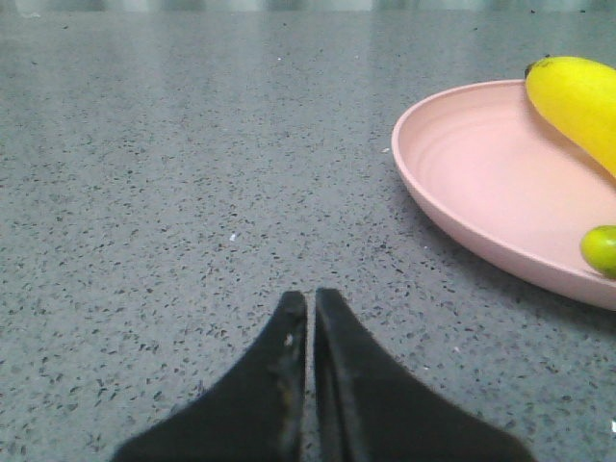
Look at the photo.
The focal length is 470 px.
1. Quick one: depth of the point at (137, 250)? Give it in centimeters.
around 20.8 cm
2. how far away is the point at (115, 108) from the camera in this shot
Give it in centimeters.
around 34.2 cm
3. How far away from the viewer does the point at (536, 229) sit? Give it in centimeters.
around 21.8 cm
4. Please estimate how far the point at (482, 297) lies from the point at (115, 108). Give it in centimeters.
around 28.0 cm
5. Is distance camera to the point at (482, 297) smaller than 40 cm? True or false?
true
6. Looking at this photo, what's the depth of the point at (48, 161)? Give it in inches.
around 10.8 in
